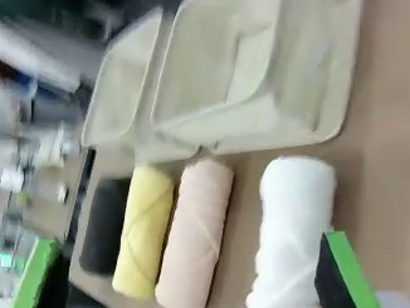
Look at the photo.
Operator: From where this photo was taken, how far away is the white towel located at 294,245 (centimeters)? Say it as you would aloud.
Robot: Forty-four centimetres
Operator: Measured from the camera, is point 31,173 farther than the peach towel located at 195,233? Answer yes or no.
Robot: Yes
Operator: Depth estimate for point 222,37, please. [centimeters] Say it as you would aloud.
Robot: Seventy-five centimetres
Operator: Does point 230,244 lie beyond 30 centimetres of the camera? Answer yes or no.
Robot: Yes
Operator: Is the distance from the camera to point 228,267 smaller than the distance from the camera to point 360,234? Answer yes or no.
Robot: No
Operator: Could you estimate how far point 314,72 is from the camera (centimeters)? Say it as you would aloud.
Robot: Fifty centimetres
